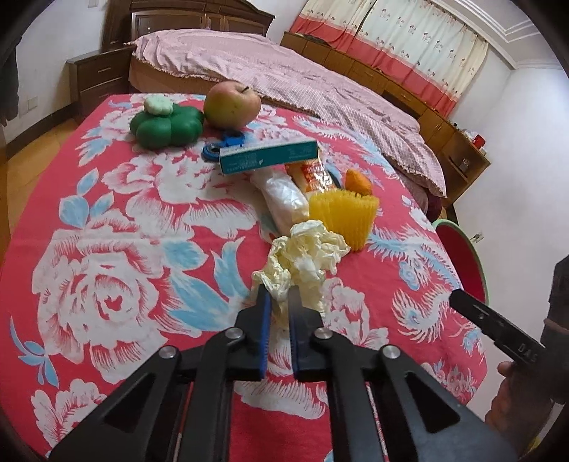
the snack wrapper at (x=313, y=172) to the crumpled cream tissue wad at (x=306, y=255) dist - 11.0 cm.
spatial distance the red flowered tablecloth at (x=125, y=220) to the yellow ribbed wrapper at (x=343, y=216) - 17.9 cm.
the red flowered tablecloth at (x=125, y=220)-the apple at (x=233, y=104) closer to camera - The red flowered tablecloth.
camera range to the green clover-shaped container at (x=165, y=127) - 19.0 cm.
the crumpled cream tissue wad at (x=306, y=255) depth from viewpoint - 13.3 cm.
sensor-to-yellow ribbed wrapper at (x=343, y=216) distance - 17.3 cm.
